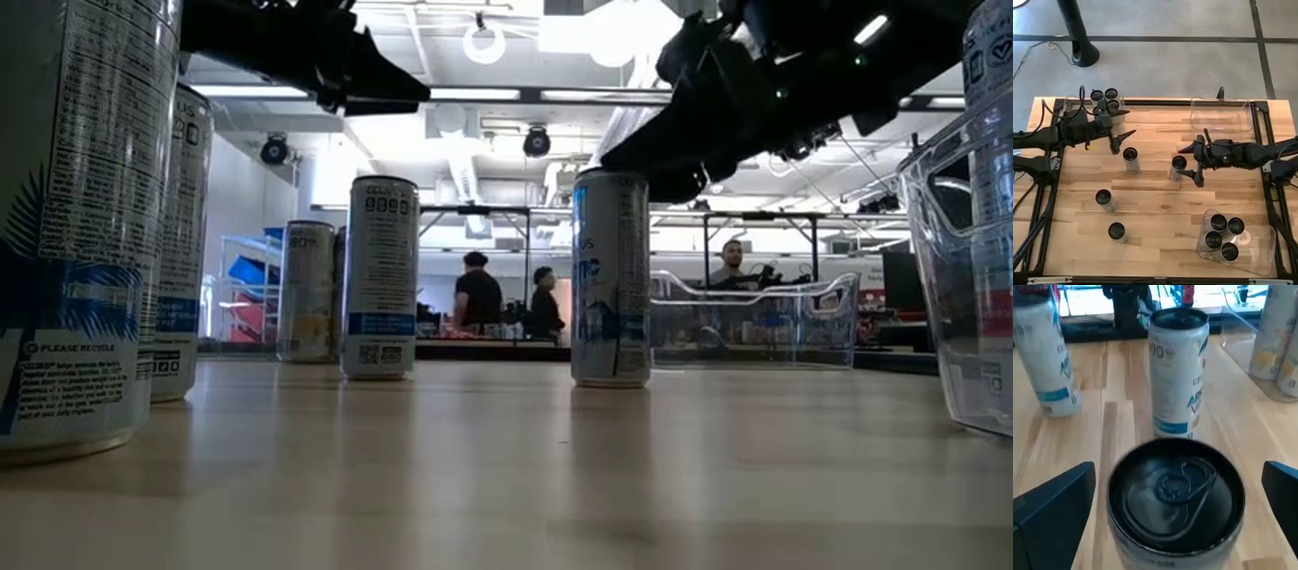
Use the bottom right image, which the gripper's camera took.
Distance between point column 1243, row 461 and the upright soda can near column 1175, row 492 please
(Unit: centimetres)

23 cm

depth of the upright soda can near column 1175, row 492
(Unit: centimetres)

10 cm

For the log: distance between point column 1280, row 319 and point column 1085, row 333 in centimetres?

38 cm

Of point column 1266, row 479 and point column 1280, row 319, which sits deeper in the scene?

point column 1280, row 319

How far into the scene is point column 1085, row 333, counting from the camera in centimetres?

55 cm

depth of point column 1257, row 343
(Unit: centimetres)

40 cm

